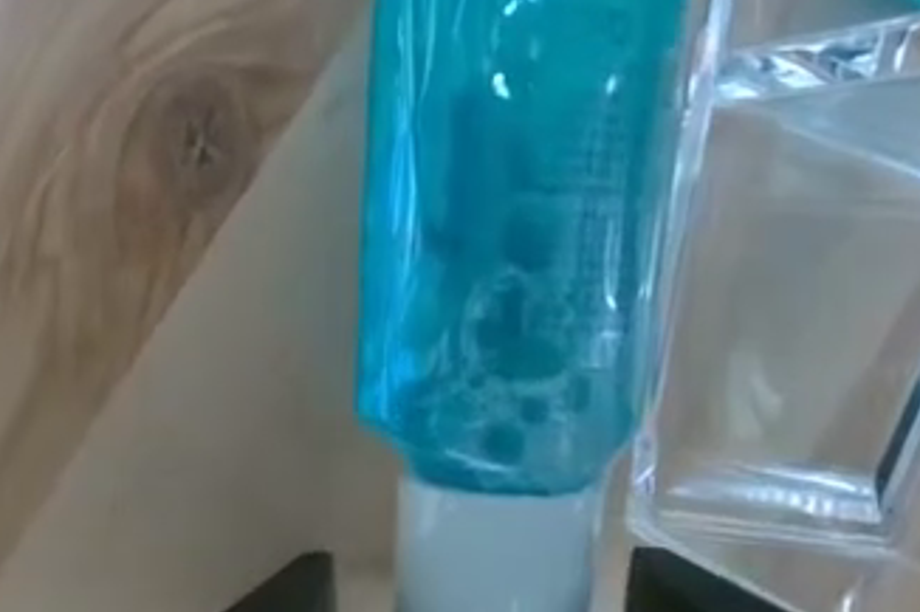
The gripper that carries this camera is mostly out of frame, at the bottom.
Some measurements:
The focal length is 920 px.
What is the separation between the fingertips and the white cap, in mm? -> 14 mm
